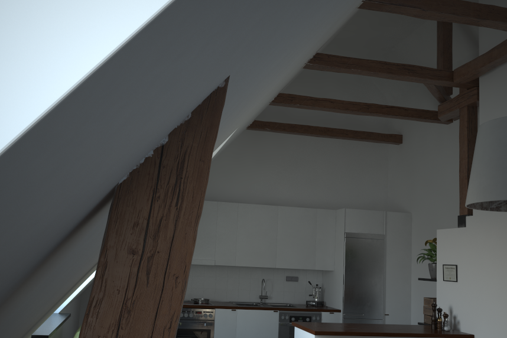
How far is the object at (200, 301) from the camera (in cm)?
742.1
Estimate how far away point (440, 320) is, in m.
5.46
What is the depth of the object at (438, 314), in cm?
558.2
